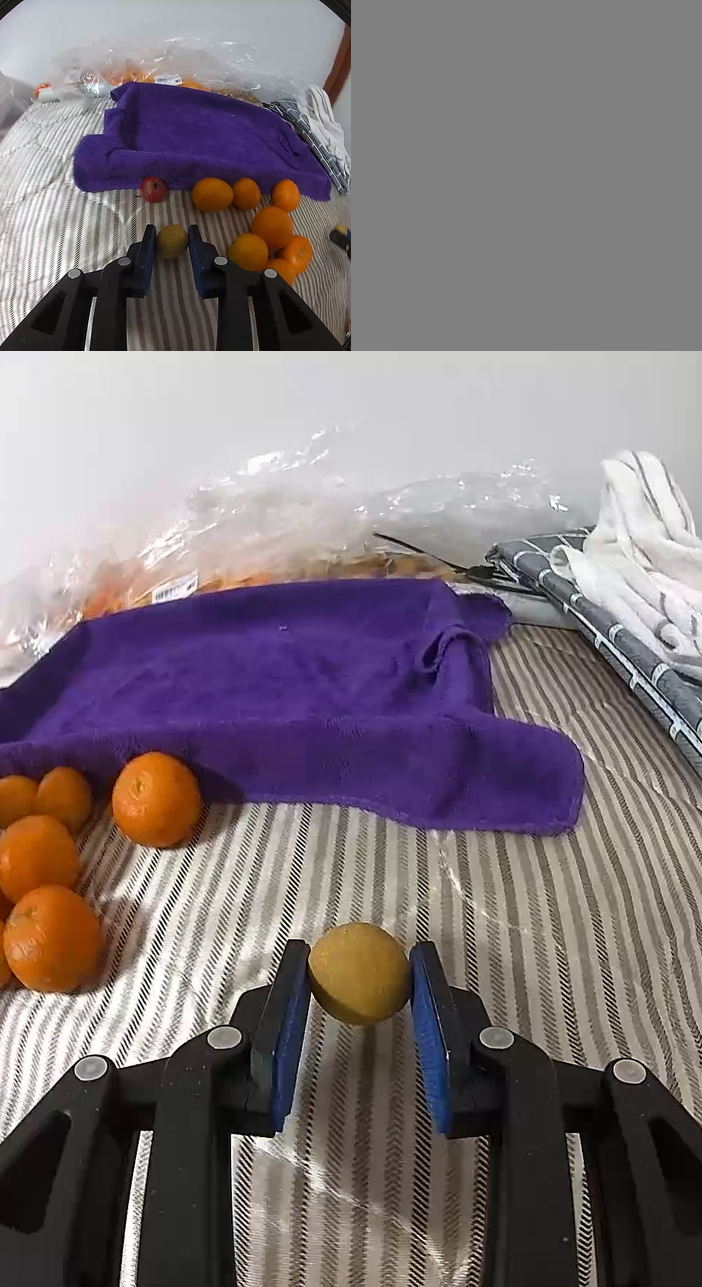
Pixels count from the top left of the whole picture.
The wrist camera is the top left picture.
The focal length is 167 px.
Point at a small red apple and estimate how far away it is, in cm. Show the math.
Location: (153, 188)
Opposite edges: (139, 190), (168, 190)
Span in the image = 168 - 139 = 29 px
Actual span ≈ 2.5 cm
Depth = focal length · actual span / span in the image = 167 · 2.5 / 29 = 14.4 cm
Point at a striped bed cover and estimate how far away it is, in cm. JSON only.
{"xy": [39, 229], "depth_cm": 11.2}
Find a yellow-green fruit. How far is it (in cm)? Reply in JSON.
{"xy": [171, 243], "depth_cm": 11.0}
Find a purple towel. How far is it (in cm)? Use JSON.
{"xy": [201, 134], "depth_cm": 23.2}
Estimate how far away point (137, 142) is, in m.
0.196
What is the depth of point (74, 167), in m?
0.131
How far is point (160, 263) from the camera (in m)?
0.120
